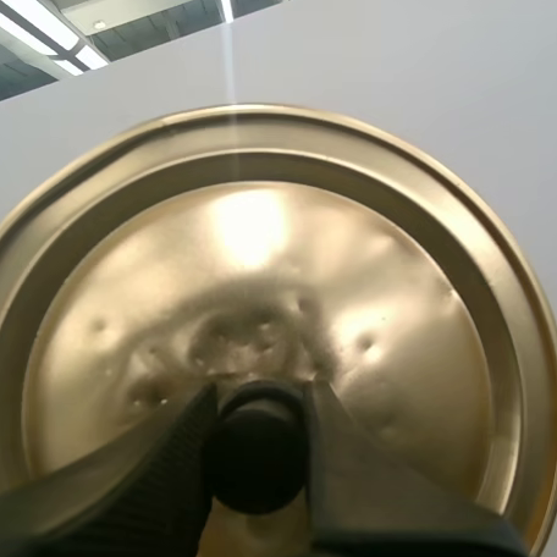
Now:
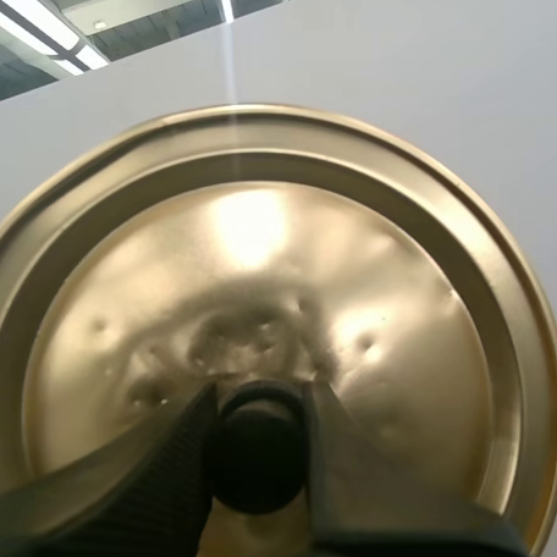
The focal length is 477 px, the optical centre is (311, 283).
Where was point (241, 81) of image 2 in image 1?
[240, 81]
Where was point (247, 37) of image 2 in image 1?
[247, 37]
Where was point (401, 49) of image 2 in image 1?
[401, 49]
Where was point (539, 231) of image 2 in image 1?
[540, 232]
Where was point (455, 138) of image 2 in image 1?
[455, 138]
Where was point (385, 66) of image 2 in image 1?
[385, 66]
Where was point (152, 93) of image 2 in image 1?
[151, 93]
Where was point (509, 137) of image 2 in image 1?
[510, 137]
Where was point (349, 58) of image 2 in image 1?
[349, 57]
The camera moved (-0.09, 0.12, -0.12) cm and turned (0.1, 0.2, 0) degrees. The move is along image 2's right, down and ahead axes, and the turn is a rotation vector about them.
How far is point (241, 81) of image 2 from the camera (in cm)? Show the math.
Match in image 1: (240, 81)
Lens distortion: small
Without the rotation = (240, 81) rotated by (-0.1, -0.2, 0) degrees = (238, 82)
Shift in x = 238 - 241 = -3 px, too small to triangulate
Estimated depth ≈ 28.6 cm
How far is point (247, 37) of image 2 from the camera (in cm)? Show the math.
Match in image 1: (247, 37)
Lens distortion: small
Without the rotation = (247, 37) rotated by (-0.1, -0.2, 0) degrees = (245, 38)
Shift in x = 245 - 247 = -2 px, too small to triangulate
Estimated depth ≈ 29.0 cm
